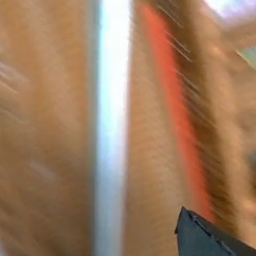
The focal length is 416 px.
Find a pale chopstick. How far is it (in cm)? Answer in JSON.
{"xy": [111, 124], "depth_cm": 25.7}
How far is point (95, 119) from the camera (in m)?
0.256
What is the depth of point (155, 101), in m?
0.257
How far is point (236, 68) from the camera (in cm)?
26.0
